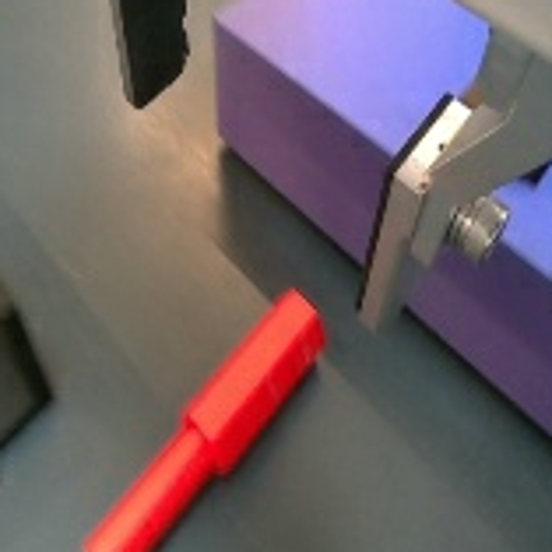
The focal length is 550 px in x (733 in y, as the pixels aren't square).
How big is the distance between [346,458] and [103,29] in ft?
0.753

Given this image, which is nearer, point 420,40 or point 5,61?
point 420,40

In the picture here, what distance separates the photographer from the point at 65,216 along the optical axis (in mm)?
245

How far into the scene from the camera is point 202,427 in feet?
0.592

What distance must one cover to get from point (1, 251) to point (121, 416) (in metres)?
0.086

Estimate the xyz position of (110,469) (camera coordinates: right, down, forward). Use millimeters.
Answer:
(-60, 52, 192)

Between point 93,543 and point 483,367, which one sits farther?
point 483,367

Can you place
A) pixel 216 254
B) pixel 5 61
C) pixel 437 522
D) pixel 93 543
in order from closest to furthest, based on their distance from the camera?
pixel 93 543 < pixel 437 522 < pixel 216 254 < pixel 5 61

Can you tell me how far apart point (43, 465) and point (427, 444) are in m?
0.140

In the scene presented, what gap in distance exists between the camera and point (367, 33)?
8.97 inches

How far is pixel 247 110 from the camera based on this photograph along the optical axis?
0.242m

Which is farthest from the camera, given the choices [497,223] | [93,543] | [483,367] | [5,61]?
[5,61]

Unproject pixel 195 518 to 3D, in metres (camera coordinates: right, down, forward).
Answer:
(-0.028, 0.063, 0.186)

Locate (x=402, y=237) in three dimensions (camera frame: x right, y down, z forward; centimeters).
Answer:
(2.7, -0.6, 11.9)

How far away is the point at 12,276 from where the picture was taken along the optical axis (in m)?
0.228

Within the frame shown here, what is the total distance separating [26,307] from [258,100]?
0.118 metres

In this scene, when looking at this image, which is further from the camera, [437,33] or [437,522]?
[437,33]

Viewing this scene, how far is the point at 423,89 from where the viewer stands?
213 mm

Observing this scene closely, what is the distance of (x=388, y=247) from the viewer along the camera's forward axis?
4.82 inches

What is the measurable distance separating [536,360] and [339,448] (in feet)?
0.232

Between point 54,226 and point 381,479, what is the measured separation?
162mm

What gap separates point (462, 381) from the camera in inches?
8.59

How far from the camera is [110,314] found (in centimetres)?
22.2
